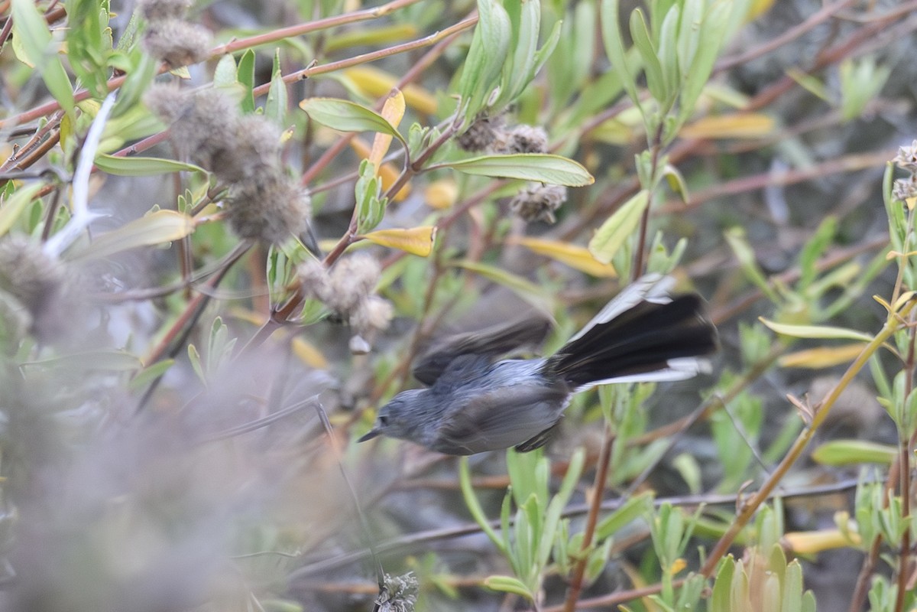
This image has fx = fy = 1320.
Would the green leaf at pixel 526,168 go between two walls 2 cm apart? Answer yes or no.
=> Yes.
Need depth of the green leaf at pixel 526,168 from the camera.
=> 37 cm.
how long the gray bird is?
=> 11 cm.
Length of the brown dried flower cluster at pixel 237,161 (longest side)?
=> 5 cm.
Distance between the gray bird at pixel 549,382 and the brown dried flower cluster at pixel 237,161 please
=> 14 cm.
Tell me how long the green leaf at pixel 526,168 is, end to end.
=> 4 cm.
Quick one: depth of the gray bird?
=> 42 cm.
